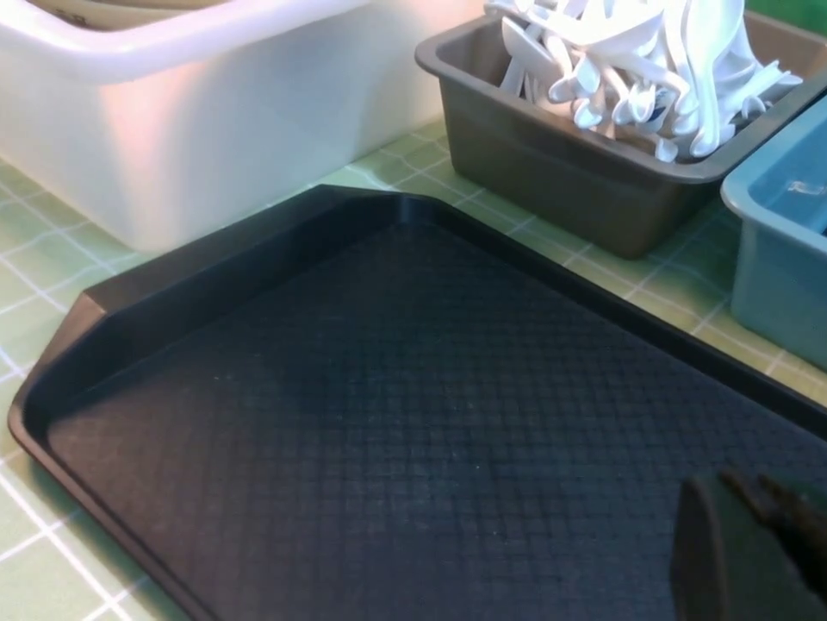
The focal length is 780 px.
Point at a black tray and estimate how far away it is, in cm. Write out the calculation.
Position in the image: (404, 406)
Edges: (12, 403), (817, 403)
Size in pixels = 817 - 12 = 805 px
Physical size ≈ 40.7 cm
Distance from the camera = focal length · physical size / size in pixels = 780 · 40.7 / 805 = 39.4 cm
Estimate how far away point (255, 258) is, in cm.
45.5
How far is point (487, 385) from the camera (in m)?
0.425
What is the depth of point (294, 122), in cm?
51.2
